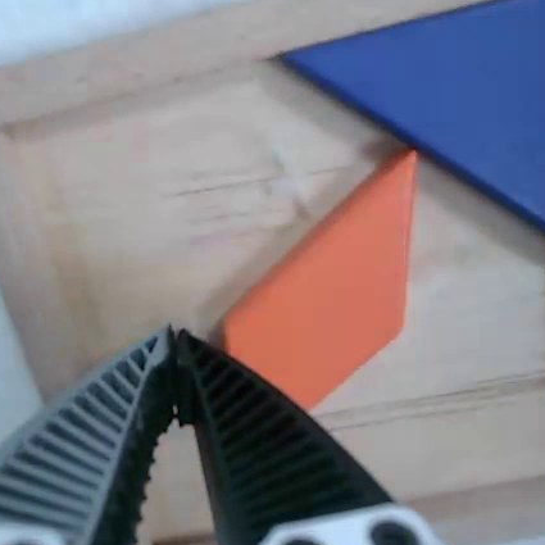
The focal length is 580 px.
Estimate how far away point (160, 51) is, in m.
0.104
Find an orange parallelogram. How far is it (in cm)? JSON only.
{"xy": [326, 298], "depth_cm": 11.6}
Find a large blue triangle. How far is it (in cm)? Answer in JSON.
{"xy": [480, 105], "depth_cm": 10.3}
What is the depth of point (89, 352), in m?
0.123
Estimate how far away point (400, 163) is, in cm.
10.8
